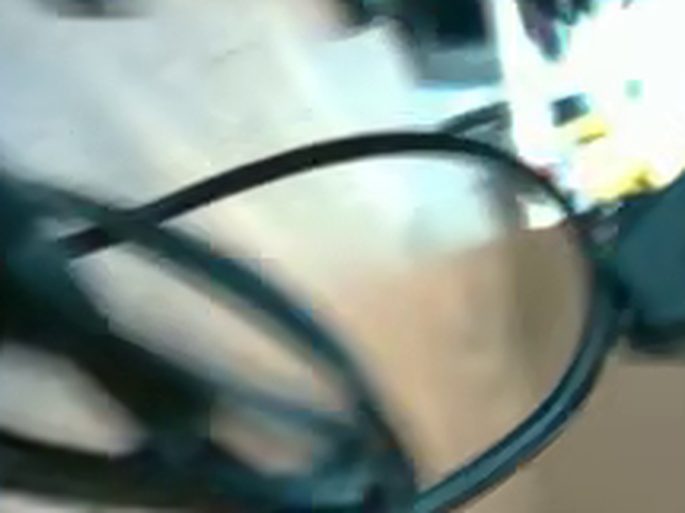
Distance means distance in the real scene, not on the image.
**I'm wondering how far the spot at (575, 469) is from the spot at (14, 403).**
The distance is about 70.4 centimetres.

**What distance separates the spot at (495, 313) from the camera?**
It's roughly 85.1 centimetres from the lens.

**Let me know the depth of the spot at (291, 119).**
It's about 47.9 centimetres away.

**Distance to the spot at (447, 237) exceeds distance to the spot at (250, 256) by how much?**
I'd say 35.5 centimetres.

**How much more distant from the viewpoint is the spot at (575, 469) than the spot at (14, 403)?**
About 63.2 centimetres further away.

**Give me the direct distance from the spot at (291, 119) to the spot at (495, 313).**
Straight line: 41.6 centimetres.

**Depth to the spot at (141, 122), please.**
It's about 33.5 centimetres away.

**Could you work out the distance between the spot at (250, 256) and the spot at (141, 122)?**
Looks like 7.5 centimetres.

